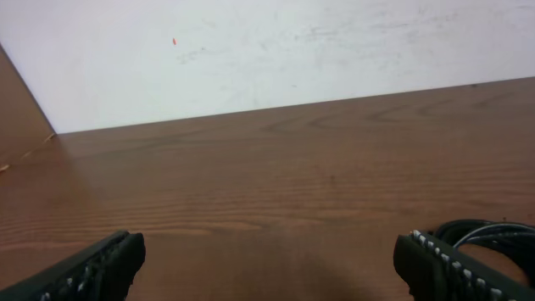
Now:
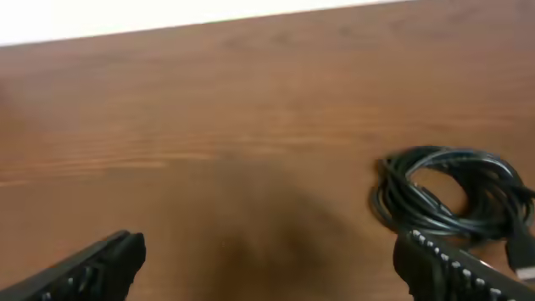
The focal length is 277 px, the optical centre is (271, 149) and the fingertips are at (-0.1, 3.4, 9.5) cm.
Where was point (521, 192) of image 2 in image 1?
out of view
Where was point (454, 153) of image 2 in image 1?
[501, 228]
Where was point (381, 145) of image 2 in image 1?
[421, 219]
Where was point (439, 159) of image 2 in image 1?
[487, 234]
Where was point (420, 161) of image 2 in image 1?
[465, 235]
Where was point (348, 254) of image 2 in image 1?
out of view
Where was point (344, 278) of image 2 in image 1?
out of view
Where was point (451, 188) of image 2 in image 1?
[508, 268]
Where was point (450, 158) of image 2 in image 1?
[499, 234]
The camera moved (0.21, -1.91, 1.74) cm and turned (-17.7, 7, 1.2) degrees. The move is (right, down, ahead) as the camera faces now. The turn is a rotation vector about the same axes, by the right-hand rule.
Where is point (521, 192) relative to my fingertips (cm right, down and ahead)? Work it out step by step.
Same point in image 1: out of view, so can't triangulate
Estimated depth ≈ 22.6 cm
Right of the camera ≈ 20.7 cm
Down from the camera ≈ 3.5 cm
Offset = (right, down, depth) - fingertips = (20.7, 3.5, 22.6) - (-0.1, 3.4, 9.5) = (20.8, 0.1, 13.1) cm
If I closed now, would that point be between the fingertips? no
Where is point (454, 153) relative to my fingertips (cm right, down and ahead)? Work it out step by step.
Same point in image 1: (501, 228)
Lens distortion: small
With the camera's turn undone = (501, 228) rotated by (17.7, -7, -1.2) degrees = (443, 134)
Parallax in y = 134 - 153 = -19 px
Pixels from centre = 134 - 149 = -15 px
Depth = (focal length × move down - pixels from centre × move ahead) / parallax = (277 × (-1.91) - (-15) × 1.74) / (-19) = (-529.07 - (-26.1)) / (-19) = -502.97 / (-19) = 26.5 cm
Right of the camera ≈ 17.7 cm
Down from the camera ≈ 0.4 cm
Offset = (right, down, depth) - fingertips = (17.7, 0.4, 26.5) - (-0.1, 3.4, 9.5) = (17.8, -3.0, 17.0) cm
If I closed now, would that point be between the fingertips? no
